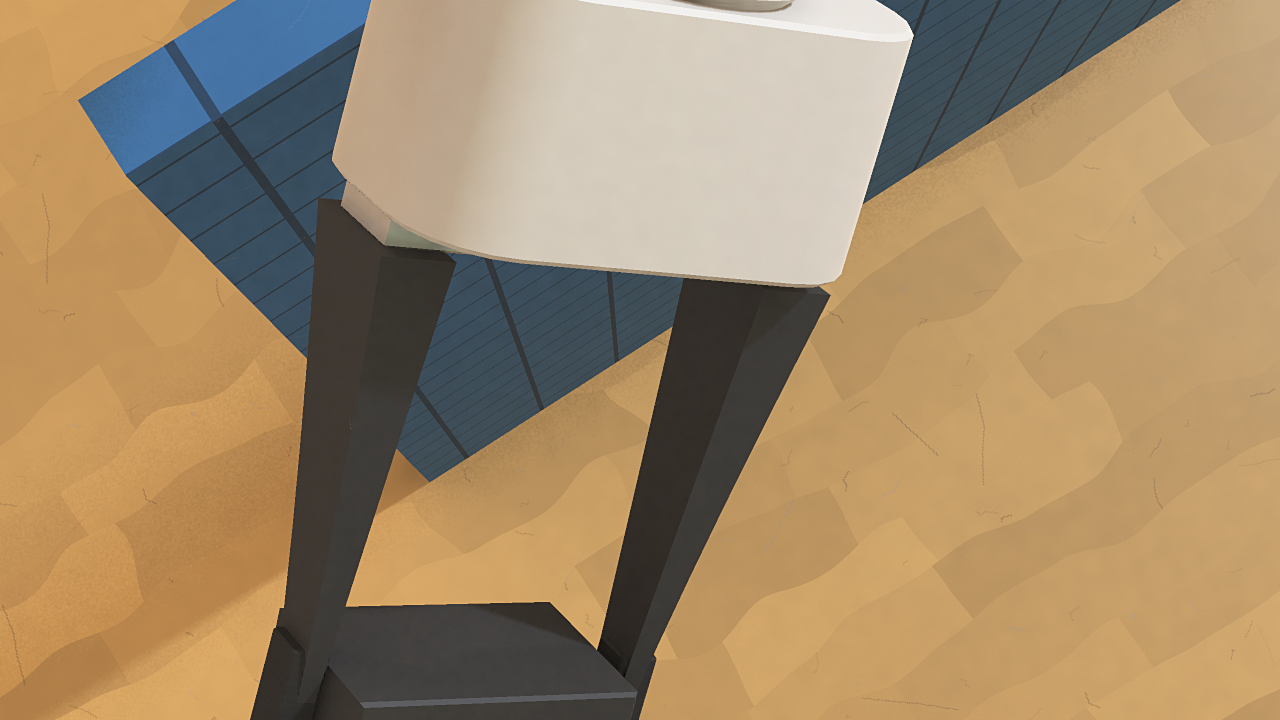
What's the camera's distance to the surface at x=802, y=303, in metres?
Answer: About 0.69 metres.
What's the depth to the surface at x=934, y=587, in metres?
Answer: About 1.82 metres.
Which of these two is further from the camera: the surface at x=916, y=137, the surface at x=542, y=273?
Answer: The surface at x=916, y=137.
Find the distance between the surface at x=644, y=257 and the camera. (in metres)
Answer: About 0.65 metres.
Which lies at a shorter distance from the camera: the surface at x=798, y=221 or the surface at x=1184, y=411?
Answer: The surface at x=798, y=221.
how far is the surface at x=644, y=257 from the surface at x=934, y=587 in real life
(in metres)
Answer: About 1.19 metres.
